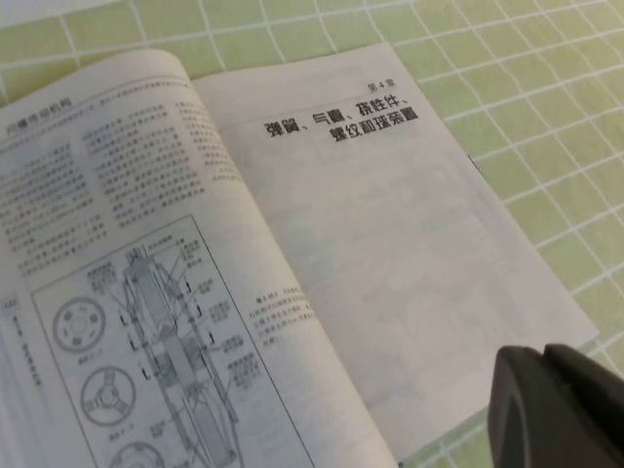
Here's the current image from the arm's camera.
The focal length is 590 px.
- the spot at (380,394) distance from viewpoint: 0.335m
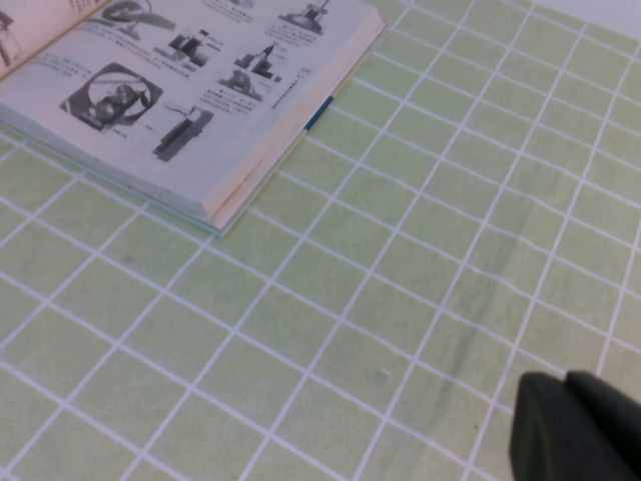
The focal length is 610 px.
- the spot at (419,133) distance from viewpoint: 0.440m
